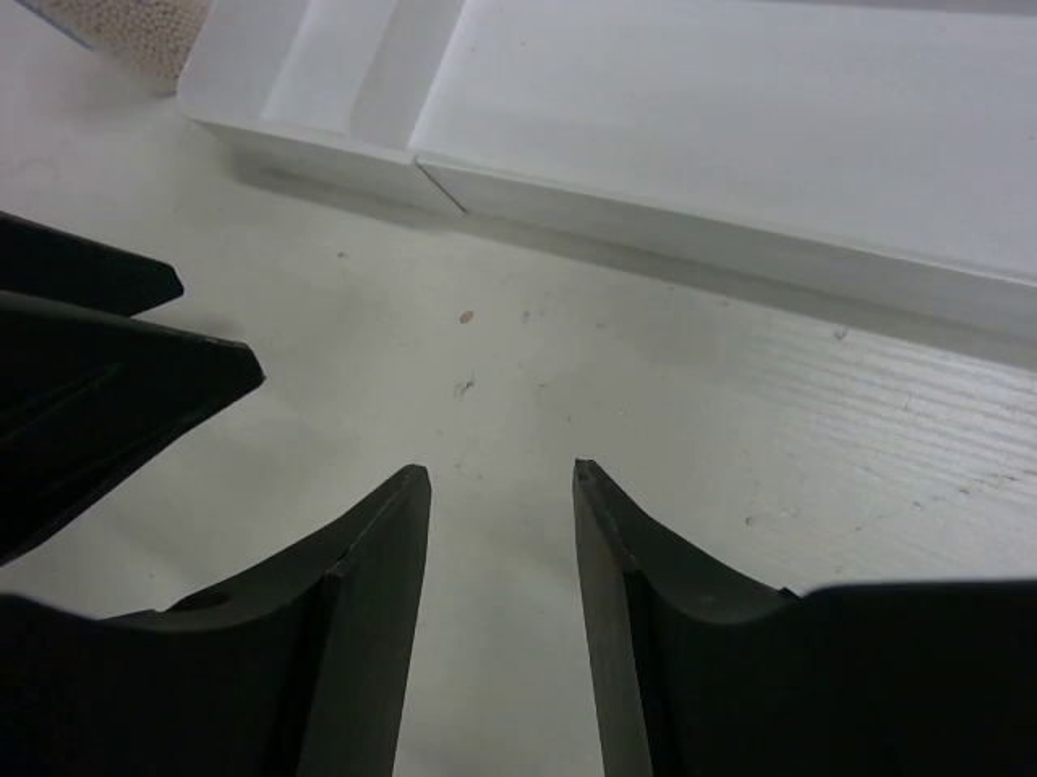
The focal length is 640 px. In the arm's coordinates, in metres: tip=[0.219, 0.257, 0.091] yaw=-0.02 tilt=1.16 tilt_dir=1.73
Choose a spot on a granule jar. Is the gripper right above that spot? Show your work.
Granule jar: pixel (146, 36)
Spot straight below the gripper: (589, 501)
Offset right in the image ~ -0.201 m
Offset up in the image ~ 0.230 m
Image right, in the arm's axes = (cos(yaw), sin(yaw)) = (cos(-0.02), sin(-0.02)) = (1.000, -0.020)
Image up, in the arm's axes = (-sin(yaw), cos(yaw)) = (0.020, 1.000)
Move = offset right * image right + offset up * image up = -0.201 * (1.000, -0.020) + 0.230 * (0.020, 1.000) = (-0.196, 0.234) m
Goal = tip + move = (0.219, 0.257) + (-0.196, 0.234) = (0.023, 0.491) m
Distance to move = sqrt((-0.196)**2 + 0.234**2) = 0.305 m
Lined up (within 0.02 m)? 0.305 >= 0.02, so no
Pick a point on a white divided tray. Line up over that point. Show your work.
White divided tray: pixel (840, 146)
Spot straight below the gripper: (589, 501)
Offset right in the image ~ 0.091 m
Offset up in the image ~ 0.108 m
Image right, in the arm's axes = (cos(yaw), sin(yaw)) = (cos(-0.02), sin(-0.02)) = (1.000, -0.020)
Image up, in the arm's axes = (-sin(yaw), cos(yaw)) = (0.020, 1.000)
Move = offset right * image right + offset up * image up = 0.091 * (1.000, -0.020) + 0.108 * (0.020, 1.000) = (0.093, 0.106) m
Goal = tip + move = (0.219, 0.257) + (0.093, 0.106) = (0.312, 0.363) m
Distance to move = sqrt(0.093**2 + 0.106**2) = 0.141 m
Lined up before the move (within 0.02 m)? 0.141 >= 0.02, so no
